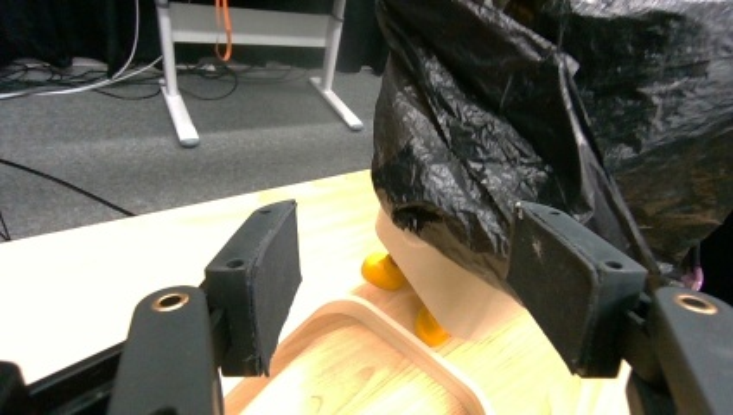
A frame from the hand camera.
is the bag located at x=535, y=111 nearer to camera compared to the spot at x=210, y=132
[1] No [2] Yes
2
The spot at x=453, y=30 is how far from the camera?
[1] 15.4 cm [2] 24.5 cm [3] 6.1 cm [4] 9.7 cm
1
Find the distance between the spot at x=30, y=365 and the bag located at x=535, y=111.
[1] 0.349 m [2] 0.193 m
1
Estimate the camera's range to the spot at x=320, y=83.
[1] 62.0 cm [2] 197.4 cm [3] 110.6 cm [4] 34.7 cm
2
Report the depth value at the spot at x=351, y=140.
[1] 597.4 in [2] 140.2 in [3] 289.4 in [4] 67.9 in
4
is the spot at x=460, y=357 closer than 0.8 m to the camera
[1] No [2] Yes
2
